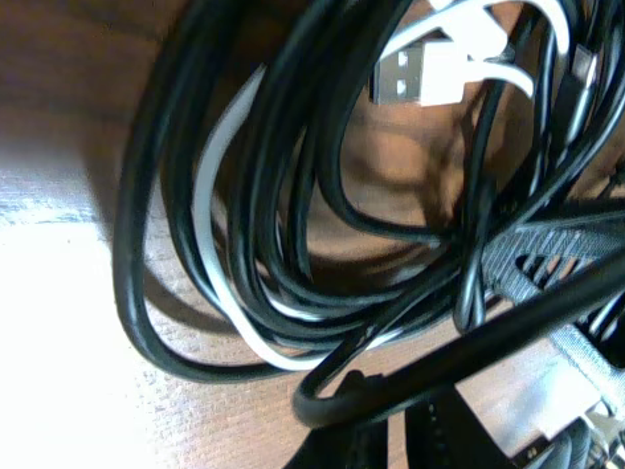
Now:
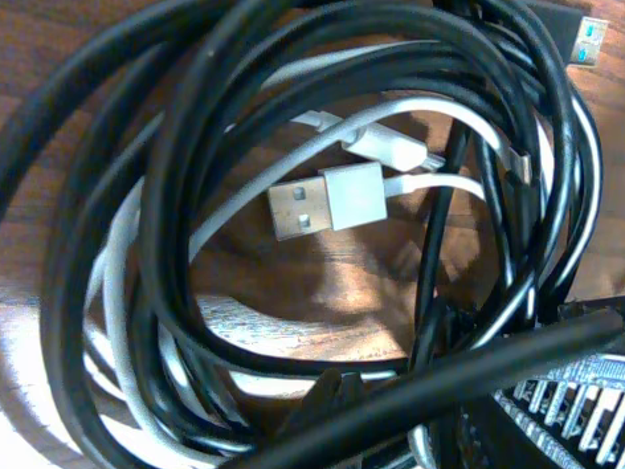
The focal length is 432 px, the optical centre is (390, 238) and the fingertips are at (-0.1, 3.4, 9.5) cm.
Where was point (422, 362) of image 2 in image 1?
[482, 234]
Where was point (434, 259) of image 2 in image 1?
[483, 145]
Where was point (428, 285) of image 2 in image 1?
[477, 168]
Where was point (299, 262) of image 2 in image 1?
[373, 131]
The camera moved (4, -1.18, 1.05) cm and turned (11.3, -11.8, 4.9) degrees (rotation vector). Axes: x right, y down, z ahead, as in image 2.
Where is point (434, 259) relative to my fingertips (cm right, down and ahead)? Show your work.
Match in image 1: (483, 145)
Lens distortion: small
Without the rotation = (483, 145) rotated by (-11.3, 11.8, -4.9) degrees = (573, 217)
Disparity in x = 573 - 434 = 139 px
Pixels from centre = 573 - 390 = 183 px
Depth = (focal length × move right - pixels from centre × move ahead) / disparity = (432 × 4 - 183 × 1.05) / 139 = (1728 - 192.15) / 139 = 1535.85 / 139 = 11.0 cm
Right of the camera = (x - centre x) × depth / focal length = (434 - 390) × 11.0 / 432 = 1.1 cm
Down from the camera = (y - centre y) × depth / focal length = (259 - 238) × 11.0 / 432 = 0.5 cm
From the fingertips = (right, down, depth) - fingertips = (1.1, 0.5, 11.0) - (-0.1, 3.4, 9.5) = (1.2, -2.9, 1.5) cm
Between the fingers? no
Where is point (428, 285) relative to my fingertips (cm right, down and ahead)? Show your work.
Match in image 1: (477, 168)
Lens distortion: small
Without the rotation = (477, 168) rotated by (-11.3, 11.8, -4.9) degrees = (570, 241)
Disparity in x = 570 - 428 = 142 px
Pixels from centre = 570 - 390 = 180 px
Depth = (focal length × move right - pixels from centre × move ahead) / disparity = (432 × 4 - 180 × 1.05) / 142 = (1728 - 189) / 142 = 1539 / 142 = 10.8 cm
Right of the camera = (x - centre x) × depth / focal length = (428 - 390) × 10.8 / 432 = 1.0 cm
Down from the camera = (y - centre y) × depth / focal length = (285 - 238) × 10.8 / 432 = 1.2 cm
From the fingertips = (right, down, depth) - fingertips = (1.0, 1.2, 10.8) - (-0.1, 3.4, 9.5) = (1.1, -2.2, 1.3) cm
Between the fingers? no
